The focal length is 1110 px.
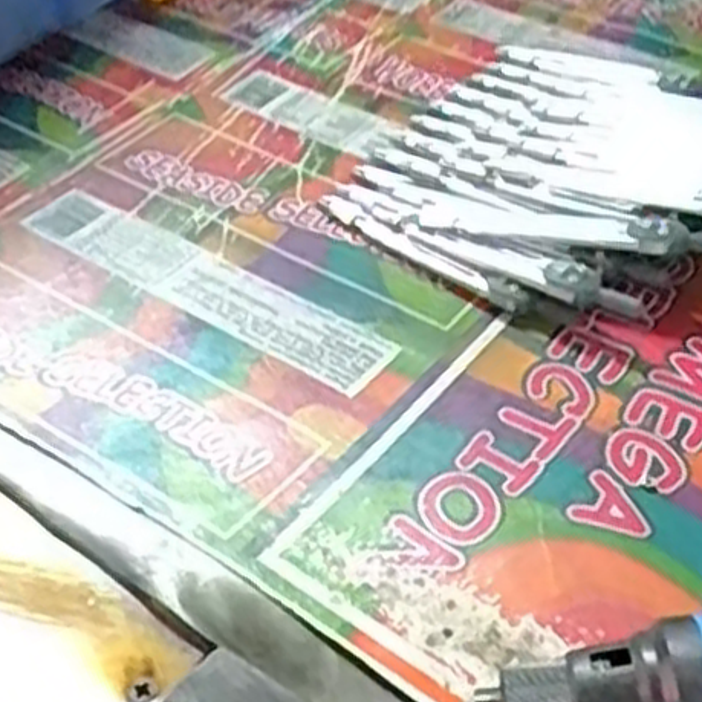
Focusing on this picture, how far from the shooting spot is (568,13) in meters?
0.53

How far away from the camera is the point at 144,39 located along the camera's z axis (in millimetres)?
495

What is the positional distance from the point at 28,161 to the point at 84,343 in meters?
0.11

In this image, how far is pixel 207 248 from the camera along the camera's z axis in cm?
39.9

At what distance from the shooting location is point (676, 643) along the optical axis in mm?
250

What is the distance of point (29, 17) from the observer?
1.607 feet

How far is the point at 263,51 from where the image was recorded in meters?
0.50

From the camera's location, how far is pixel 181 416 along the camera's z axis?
337mm

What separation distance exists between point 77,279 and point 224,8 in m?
0.20

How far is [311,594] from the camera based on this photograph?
0.29 meters

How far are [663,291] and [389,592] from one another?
0.15 m

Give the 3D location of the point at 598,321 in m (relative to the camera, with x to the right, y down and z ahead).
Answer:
(0.082, -0.010, 0.369)

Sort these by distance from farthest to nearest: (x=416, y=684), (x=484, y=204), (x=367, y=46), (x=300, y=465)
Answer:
(x=367, y=46) > (x=484, y=204) > (x=300, y=465) > (x=416, y=684)

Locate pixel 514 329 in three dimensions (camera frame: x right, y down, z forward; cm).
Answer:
(5.5, -0.7, 37.1)

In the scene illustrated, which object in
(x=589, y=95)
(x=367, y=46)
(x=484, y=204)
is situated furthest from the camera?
(x=367, y=46)

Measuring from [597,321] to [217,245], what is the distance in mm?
137

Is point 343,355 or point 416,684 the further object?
point 343,355

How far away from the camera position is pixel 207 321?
1.222 feet

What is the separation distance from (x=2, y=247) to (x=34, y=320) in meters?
0.04

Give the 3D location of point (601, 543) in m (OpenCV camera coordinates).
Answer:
(0.070, 0.054, 0.310)

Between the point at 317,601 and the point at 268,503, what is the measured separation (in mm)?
36

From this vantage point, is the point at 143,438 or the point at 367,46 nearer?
the point at 143,438

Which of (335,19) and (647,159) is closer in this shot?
(647,159)
